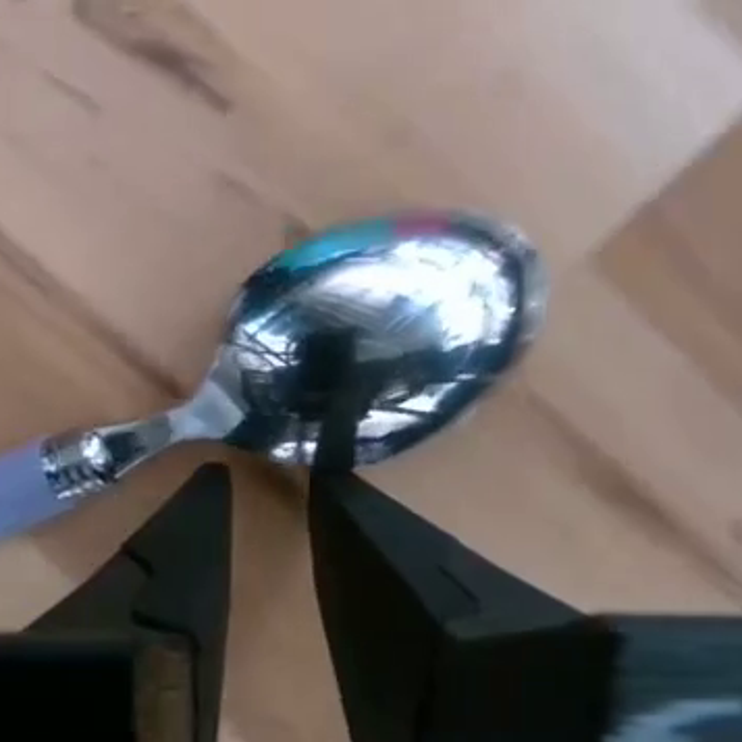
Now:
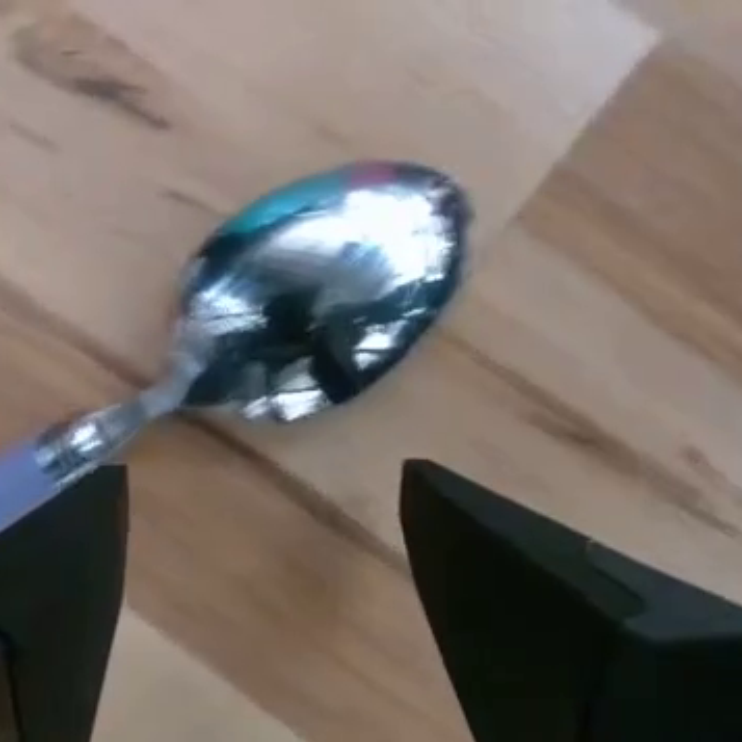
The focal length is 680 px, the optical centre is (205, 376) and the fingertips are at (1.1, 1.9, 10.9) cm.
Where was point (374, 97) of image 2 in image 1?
[458, 107]
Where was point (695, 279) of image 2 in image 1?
out of view
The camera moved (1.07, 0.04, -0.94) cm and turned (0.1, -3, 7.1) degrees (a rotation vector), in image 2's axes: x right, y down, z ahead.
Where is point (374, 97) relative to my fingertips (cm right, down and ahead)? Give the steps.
In image 1: (458, 107)
Lens distortion: small
With the camera's turn undone = (458, 107) rotated by (-0.1, 3, -7.1) degrees = (463, 71)
Disparity in x = 463 - 374 = 89 px
Pixels from centre = 463 - 205 = 258 px
Depth = (focal length * move right - pixels from centre * move ahead) / disparity = (680 * 1.07 - 258 * (-0.94)) / 89 = (727.6 - (-242.52)) / 89 = 970.12 / 89 = 10.9 cm
Right of the camera = (x - centre x) * depth / focal length = (374 - 205) * 10.9 / 680 = 2.7 cm
Down from the camera = (y - centre y) * depth / focal length = (97 - 376) * 10.9 / 680 = -4.5 cm
Offset = (right, down, depth) - fingertips = (2.7, -4.5, 10.9) - (1.1, 1.9, 10.9) = (1.6, -6.4, 0.0) cm
If I closed now, would that point be between the fingertips? no
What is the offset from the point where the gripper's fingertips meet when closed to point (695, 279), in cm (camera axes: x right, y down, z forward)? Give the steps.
In image 1: out of view, so can't triangulate
Depth ~ 10.1 cm
Right of the camera = (x - centre x) * depth / focal length = (695 - 205) * 10.1 / 680 = 7.3 cm
Down from the camera = (y - centre y) * depth / focal length = (279 - 376) * 10.1 / 680 = -1.4 cm
Offset = (right, down, depth) - fingertips = (7.3, -1.4, 10.1) - (1.1, 1.9, 10.9) = (6.2, -3.3, -0.8) cm
If I closed now, would that point be between the fingertips? no
